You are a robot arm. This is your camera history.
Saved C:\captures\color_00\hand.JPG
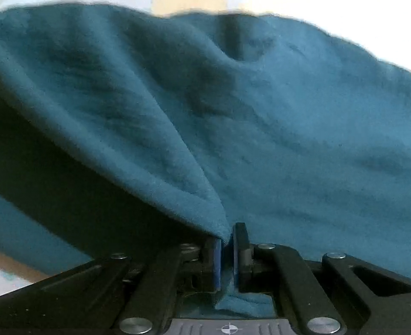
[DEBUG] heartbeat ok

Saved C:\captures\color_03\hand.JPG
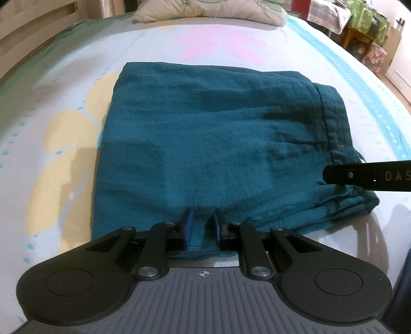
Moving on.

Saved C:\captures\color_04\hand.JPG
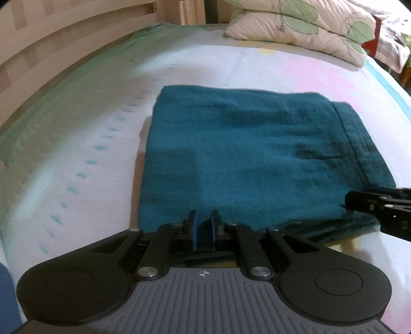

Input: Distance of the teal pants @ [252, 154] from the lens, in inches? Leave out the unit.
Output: 6.4
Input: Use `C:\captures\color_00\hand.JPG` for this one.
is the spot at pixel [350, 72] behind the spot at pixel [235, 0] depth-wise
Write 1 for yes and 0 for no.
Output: 0
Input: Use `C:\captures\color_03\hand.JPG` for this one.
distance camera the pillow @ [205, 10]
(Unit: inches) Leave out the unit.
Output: 18.7
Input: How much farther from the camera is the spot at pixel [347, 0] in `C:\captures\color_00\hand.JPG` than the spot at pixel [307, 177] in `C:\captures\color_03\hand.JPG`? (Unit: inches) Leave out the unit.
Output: 5.6
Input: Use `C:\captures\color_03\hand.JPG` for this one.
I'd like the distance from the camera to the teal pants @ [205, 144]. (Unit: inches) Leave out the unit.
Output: 6.0
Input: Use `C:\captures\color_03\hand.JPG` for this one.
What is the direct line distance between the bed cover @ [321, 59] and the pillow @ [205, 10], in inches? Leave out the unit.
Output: 16.0
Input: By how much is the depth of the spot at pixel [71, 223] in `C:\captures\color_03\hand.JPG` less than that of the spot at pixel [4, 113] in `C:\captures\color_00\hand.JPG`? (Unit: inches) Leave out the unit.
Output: 1.2
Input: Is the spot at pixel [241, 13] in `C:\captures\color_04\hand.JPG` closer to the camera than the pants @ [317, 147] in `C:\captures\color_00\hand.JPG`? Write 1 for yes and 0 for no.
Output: 0
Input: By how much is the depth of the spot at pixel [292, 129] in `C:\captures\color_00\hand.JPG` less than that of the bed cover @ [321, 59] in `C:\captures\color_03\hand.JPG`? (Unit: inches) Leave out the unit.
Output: 7.2
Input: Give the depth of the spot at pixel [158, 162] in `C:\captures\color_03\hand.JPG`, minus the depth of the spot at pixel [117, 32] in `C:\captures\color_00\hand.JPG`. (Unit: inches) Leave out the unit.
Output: -1.3
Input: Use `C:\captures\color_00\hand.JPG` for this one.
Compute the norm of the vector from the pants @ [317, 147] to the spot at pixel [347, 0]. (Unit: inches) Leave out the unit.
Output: 8.9
